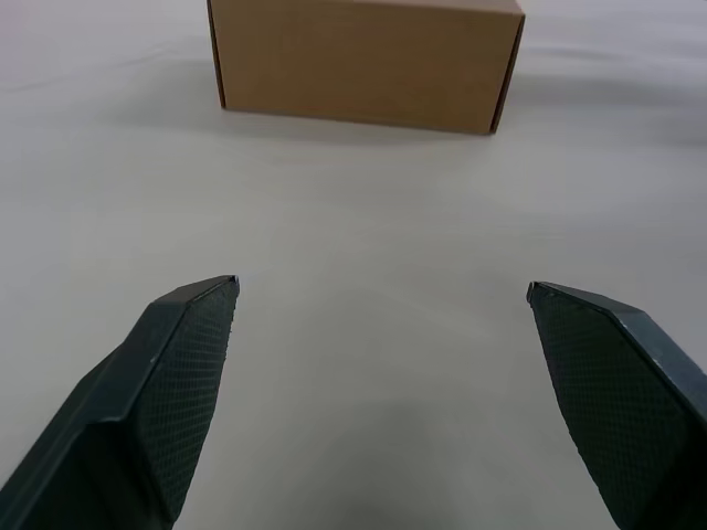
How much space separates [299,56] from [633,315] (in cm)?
20.2

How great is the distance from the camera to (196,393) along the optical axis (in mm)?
76

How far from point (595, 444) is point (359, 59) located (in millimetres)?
201

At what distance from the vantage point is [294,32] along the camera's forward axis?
21.4cm

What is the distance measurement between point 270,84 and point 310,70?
24 millimetres

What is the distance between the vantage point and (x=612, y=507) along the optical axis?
69mm

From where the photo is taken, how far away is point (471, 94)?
0.220 meters

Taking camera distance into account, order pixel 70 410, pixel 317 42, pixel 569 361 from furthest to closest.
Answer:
pixel 317 42 > pixel 569 361 > pixel 70 410

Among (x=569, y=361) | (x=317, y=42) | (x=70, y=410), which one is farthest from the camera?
(x=317, y=42)

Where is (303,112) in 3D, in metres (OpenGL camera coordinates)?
(-0.027, 0.084, -0.237)

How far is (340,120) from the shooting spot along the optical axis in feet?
0.779

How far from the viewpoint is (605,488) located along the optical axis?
0.232ft

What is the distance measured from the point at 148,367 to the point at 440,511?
0.197 ft

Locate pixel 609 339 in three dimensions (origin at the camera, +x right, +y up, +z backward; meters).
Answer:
(0.043, -0.012, -0.072)

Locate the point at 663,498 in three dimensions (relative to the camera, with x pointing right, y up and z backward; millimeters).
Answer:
(43, -32, -60)

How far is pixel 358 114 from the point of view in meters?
0.234

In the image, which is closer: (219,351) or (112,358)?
(112,358)

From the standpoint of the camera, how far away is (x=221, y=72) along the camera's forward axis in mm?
230

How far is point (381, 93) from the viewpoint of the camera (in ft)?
0.742

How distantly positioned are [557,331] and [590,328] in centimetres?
1.2

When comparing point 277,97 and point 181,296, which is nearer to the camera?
point 181,296

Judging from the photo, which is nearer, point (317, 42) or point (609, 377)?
point (609, 377)
